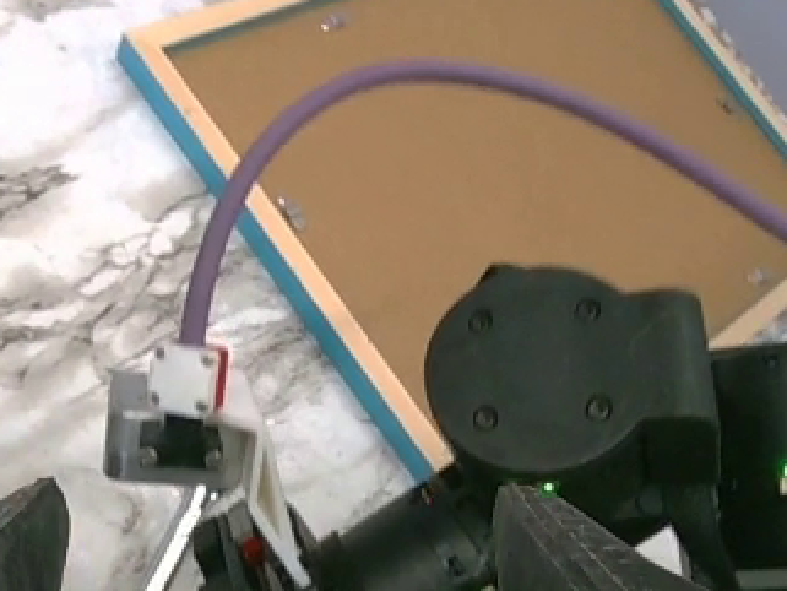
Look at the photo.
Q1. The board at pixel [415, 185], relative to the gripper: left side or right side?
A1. right

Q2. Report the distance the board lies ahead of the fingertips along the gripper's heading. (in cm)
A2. 37.1

